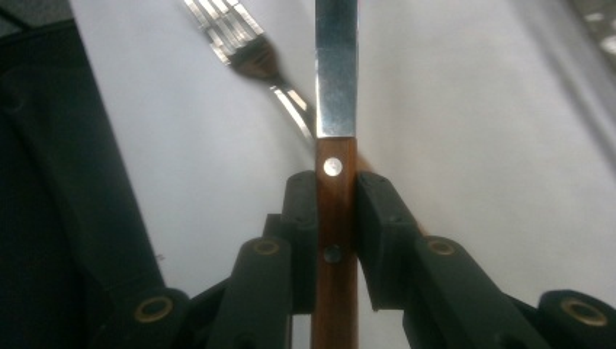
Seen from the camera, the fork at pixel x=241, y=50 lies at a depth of 15.8 cm.
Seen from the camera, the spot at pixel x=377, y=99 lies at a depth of 15.6 cm.
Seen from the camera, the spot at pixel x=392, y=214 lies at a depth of 7.3 cm.
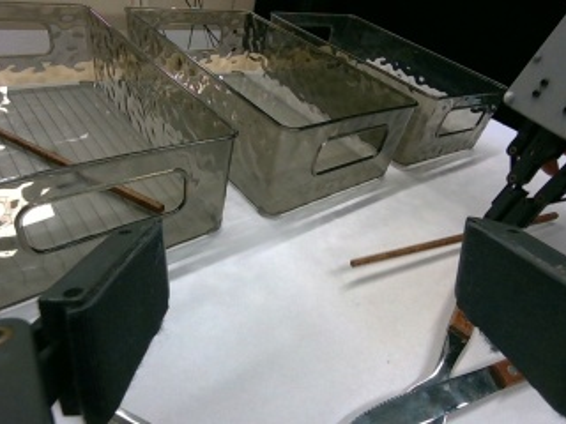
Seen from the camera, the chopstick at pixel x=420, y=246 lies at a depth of 29.0 cm.
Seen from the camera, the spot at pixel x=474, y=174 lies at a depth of 41.8 cm.
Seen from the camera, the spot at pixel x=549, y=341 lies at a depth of 7.0 cm.
